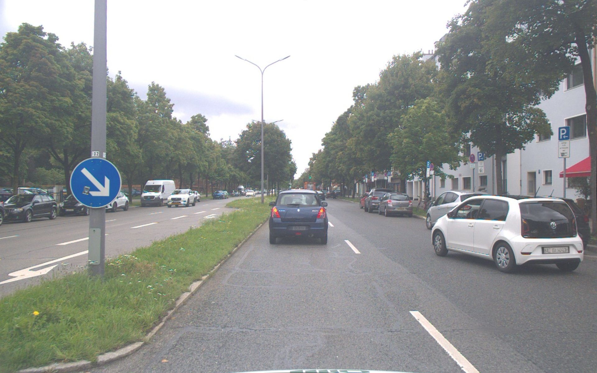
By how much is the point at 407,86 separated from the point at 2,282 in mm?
34542

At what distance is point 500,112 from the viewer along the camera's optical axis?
19.7 meters

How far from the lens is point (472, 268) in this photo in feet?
33.6

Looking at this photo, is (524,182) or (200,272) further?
(524,182)

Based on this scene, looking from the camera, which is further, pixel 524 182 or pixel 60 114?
pixel 524 182

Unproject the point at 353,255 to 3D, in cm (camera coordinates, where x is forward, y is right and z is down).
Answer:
(1215, 121, 166)

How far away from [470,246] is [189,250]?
235 inches

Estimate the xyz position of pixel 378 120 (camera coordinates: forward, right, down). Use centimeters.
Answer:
(3861, 577, -462)

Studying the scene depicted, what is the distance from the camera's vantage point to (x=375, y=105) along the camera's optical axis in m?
39.6

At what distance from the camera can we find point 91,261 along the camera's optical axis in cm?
1047

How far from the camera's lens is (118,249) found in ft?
41.7

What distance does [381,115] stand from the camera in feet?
126

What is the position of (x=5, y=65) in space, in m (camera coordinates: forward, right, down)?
(28.70, -17.01, -6.41)

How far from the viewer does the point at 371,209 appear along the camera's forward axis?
3624 cm

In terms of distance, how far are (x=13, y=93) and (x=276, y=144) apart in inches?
1228

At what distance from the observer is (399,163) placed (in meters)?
33.8

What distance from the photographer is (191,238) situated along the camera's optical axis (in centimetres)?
1238

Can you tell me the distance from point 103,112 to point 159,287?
3385cm

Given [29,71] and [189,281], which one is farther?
[29,71]

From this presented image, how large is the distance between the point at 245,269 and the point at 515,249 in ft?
16.9

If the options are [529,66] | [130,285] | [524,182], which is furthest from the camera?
[524,182]

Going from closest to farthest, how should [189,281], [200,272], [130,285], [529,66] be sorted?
[130,285] < [189,281] < [200,272] < [529,66]

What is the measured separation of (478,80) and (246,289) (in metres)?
15.9
